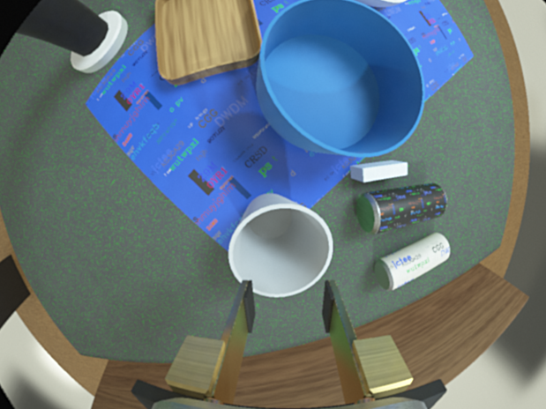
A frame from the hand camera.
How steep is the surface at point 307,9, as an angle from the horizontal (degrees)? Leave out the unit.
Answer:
90
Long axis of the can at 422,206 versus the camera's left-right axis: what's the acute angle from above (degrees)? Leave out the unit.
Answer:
8
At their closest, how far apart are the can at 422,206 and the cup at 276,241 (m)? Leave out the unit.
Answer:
0.077
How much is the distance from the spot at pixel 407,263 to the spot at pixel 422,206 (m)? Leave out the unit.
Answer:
0.089
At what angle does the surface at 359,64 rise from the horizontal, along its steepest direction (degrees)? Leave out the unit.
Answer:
0
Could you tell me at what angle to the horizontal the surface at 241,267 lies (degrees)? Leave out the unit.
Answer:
82
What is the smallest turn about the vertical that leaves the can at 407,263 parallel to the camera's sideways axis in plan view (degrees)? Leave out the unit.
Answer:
16
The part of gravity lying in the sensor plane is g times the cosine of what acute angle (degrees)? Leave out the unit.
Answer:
74
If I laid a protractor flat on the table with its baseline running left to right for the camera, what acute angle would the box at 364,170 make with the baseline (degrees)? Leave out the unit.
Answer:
11
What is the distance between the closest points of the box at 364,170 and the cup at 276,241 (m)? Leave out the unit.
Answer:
0.079
